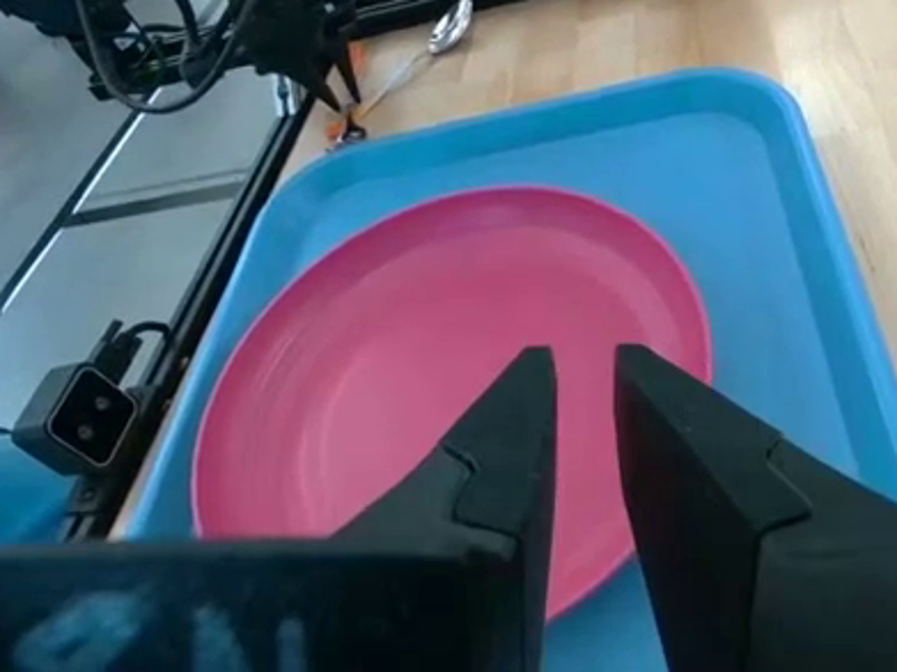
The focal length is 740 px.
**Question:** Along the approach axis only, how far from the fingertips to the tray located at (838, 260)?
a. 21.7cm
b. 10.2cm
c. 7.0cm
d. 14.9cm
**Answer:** a

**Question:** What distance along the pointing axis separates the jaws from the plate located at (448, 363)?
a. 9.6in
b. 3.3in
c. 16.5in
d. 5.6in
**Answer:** a

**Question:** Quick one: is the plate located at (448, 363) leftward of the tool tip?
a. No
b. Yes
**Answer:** b

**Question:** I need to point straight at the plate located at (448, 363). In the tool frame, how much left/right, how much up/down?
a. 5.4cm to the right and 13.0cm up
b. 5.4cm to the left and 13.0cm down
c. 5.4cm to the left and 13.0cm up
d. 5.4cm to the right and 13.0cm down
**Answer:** b

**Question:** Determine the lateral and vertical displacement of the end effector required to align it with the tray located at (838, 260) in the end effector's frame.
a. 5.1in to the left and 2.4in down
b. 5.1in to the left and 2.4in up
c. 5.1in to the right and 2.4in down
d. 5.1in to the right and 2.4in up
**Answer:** c

